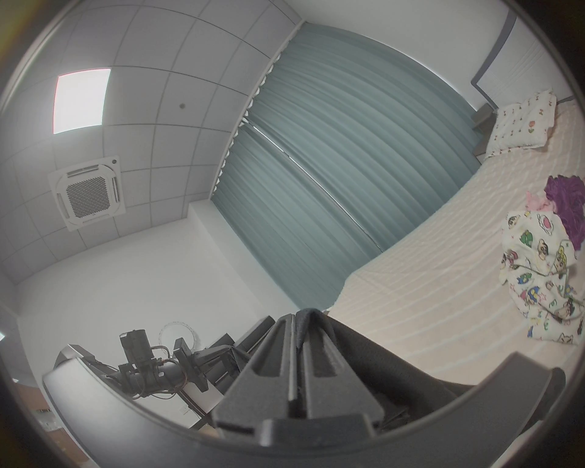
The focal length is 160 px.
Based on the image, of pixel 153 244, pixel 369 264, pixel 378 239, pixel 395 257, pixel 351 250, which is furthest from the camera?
pixel 153 244

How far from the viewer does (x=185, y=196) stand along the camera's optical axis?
2.384 m

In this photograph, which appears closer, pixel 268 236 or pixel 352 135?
pixel 352 135

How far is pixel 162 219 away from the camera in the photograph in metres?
2.322

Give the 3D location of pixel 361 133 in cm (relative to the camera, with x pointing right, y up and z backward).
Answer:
(67.7, 97.5, -129.6)

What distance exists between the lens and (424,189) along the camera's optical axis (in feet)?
3.760

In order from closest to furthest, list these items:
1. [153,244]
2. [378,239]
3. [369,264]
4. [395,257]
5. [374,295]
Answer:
[374,295] < [395,257] < [369,264] < [378,239] < [153,244]

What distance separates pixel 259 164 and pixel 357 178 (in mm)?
1313

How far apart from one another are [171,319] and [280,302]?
5.325 ft

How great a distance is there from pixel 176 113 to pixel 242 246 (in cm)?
216.1

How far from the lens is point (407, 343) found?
35.6 centimetres

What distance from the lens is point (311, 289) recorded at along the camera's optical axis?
7.229 feet

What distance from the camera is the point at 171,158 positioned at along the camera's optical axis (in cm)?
166.3

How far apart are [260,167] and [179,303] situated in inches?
88.38

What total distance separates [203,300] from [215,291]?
23.4cm

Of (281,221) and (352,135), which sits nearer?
(352,135)

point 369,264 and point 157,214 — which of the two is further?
point 157,214

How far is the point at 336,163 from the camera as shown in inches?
59.87

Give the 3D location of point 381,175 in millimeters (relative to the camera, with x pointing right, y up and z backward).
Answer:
(855, 560, -1330)

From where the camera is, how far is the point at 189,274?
2.184 meters

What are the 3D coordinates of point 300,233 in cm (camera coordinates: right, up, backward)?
(10.3, 0.2, -202.5)

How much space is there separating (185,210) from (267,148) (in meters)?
1.971

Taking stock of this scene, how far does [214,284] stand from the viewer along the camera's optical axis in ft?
7.564
